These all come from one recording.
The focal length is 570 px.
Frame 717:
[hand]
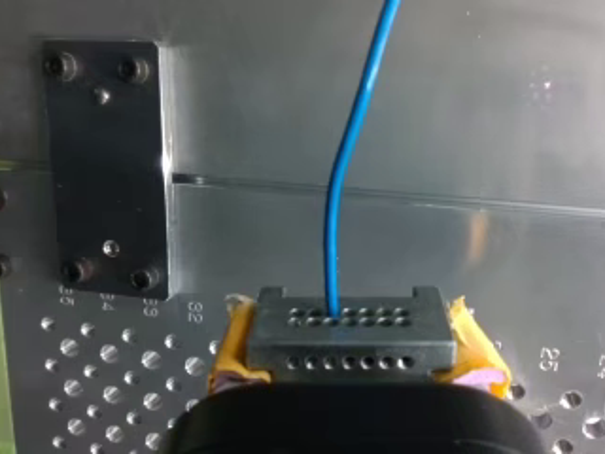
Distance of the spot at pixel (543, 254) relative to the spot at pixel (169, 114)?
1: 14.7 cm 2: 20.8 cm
1

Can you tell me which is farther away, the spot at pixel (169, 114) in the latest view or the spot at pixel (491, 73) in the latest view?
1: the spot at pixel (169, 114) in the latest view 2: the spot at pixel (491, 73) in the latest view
1

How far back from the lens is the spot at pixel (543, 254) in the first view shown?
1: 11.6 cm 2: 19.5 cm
2

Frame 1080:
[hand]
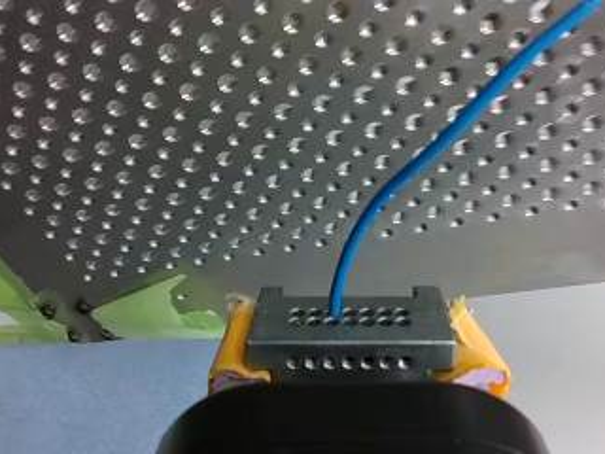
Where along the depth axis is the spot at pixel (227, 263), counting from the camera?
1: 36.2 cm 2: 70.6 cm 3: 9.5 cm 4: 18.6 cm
1

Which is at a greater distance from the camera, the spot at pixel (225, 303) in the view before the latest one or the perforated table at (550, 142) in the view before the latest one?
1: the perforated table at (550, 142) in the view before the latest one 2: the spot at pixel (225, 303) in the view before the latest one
2

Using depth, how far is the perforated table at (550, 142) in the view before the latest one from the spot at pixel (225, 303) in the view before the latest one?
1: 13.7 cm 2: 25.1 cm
1

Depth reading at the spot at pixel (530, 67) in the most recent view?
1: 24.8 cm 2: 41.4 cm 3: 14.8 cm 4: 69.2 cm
1

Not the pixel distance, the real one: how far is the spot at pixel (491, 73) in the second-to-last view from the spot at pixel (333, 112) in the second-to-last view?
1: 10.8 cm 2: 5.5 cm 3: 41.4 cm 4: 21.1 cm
2

